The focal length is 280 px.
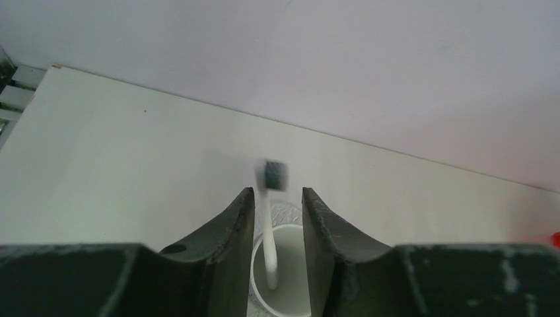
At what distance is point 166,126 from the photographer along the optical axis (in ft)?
1.060

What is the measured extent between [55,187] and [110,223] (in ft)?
0.196

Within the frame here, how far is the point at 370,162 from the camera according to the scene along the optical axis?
40.8 centimetres

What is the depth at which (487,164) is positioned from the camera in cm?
45.8

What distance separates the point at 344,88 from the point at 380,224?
0.182 metres

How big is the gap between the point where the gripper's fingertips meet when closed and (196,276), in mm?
103

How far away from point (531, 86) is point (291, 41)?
260 mm

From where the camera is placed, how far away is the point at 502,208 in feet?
1.534

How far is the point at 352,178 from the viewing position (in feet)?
1.262

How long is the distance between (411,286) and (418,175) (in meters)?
0.445

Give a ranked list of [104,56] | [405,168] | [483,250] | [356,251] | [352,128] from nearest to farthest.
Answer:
[483,250], [356,251], [104,56], [352,128], [405,168]

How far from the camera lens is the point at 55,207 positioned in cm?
25.3

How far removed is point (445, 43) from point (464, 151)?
9.03 inches

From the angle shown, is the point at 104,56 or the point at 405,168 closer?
the point at 104,56

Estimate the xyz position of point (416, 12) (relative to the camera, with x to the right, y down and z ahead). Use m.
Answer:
(0.112, -0.122, 0.234)

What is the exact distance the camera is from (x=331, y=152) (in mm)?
391

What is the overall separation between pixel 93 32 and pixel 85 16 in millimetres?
18

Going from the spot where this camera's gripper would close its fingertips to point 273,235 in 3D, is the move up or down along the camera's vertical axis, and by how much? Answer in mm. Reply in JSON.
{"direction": "down", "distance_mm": 42}

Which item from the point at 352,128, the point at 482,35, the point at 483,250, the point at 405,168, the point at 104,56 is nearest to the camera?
the point at 483,250

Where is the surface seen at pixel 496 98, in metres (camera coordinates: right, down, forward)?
(0.244, -0.069, 0.318)

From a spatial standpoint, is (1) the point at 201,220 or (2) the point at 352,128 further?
(2) the point at 352,128

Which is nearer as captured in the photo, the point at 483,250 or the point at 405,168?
the point at 483,250

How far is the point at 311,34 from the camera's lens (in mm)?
258

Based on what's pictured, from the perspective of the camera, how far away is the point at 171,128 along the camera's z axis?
1.062 feet

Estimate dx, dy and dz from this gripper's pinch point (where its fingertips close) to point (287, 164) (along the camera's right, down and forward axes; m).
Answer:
(0.009, -0.011, 0.208)

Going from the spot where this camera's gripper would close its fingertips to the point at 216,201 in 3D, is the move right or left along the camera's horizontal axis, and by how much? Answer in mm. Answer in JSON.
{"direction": "left", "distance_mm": 68}

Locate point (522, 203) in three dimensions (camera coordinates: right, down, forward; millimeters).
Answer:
(420, 77, 490)
